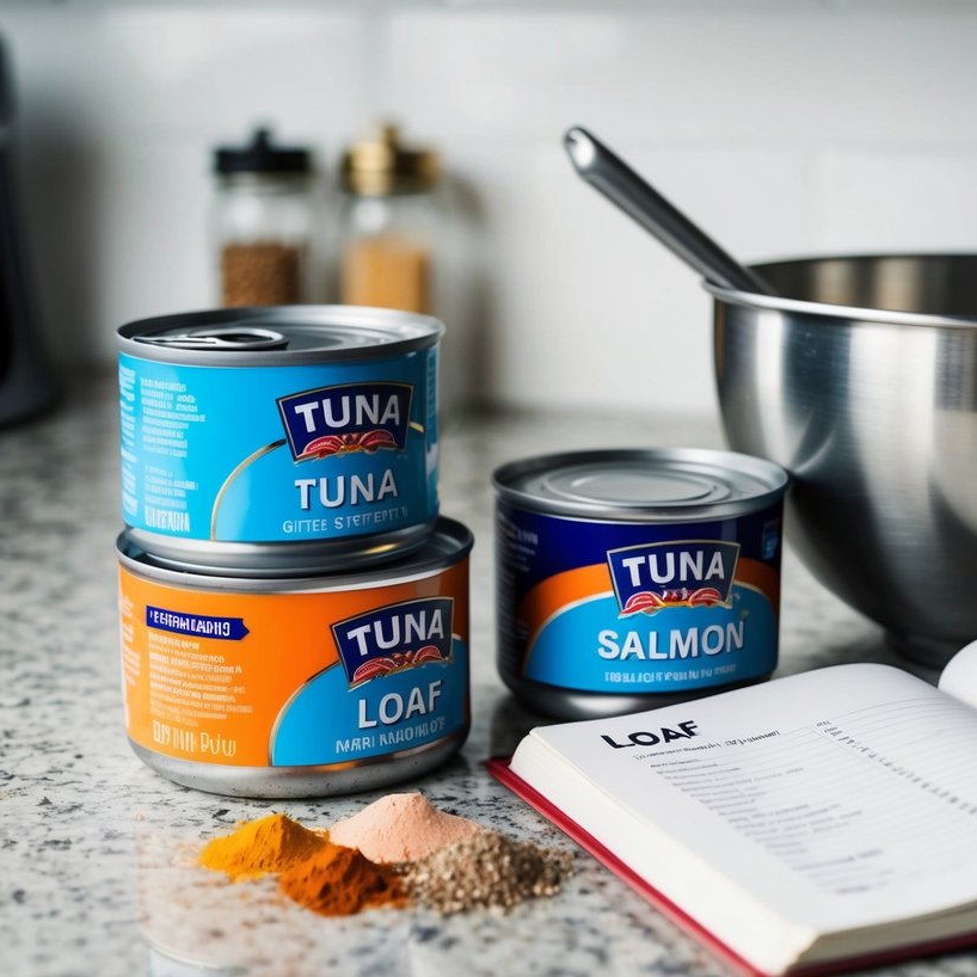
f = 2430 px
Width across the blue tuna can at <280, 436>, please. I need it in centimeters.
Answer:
Maybe 7.8cm.
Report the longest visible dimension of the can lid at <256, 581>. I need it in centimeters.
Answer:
8.7cm, roughly.
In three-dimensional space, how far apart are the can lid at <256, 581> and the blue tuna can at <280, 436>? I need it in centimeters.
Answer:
Somewhere around 3.6cm.
